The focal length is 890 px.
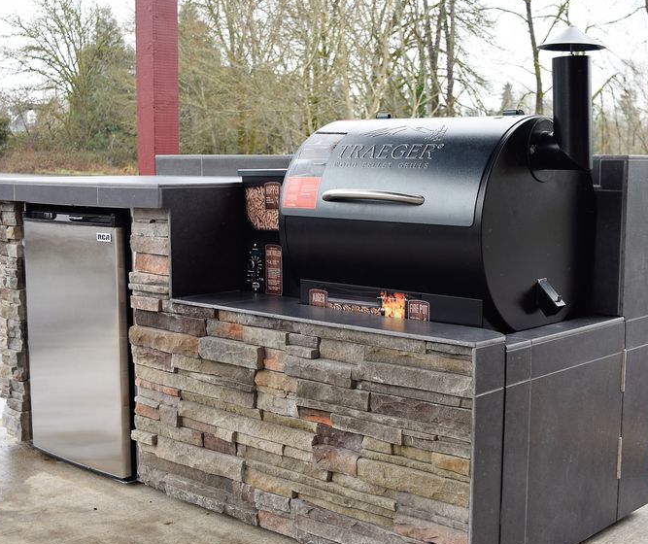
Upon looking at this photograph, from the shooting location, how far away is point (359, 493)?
2590mm

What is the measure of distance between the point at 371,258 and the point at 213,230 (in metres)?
0.74

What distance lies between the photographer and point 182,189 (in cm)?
307

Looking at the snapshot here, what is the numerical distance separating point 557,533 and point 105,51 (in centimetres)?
1059

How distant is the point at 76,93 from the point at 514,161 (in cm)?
993

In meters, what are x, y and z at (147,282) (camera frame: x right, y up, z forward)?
(-0.63, -0.04, 3.15)

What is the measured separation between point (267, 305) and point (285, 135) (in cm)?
769

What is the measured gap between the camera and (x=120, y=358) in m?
3.27

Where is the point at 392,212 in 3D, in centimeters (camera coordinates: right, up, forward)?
(20, 17, 260)

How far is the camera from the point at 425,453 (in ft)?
7.93

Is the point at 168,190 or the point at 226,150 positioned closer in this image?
the point at 168,190

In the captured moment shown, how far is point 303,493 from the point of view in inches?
108

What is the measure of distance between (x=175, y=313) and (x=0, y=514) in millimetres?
908

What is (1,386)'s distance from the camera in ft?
12.6

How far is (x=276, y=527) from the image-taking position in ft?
9.37

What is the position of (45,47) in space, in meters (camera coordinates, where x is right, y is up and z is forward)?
(-3.74, 3.01, 11.89)

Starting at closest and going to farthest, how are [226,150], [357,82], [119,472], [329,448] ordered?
[329,448]
[119,472]
[357,82]
[226,150]

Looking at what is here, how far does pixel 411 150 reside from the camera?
8.71 feet

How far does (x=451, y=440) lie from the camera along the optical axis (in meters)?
2.35

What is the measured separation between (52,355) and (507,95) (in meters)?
7.61

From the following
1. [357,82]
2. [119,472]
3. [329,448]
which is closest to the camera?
[329,448]

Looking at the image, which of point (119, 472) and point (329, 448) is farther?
point (119, 472)
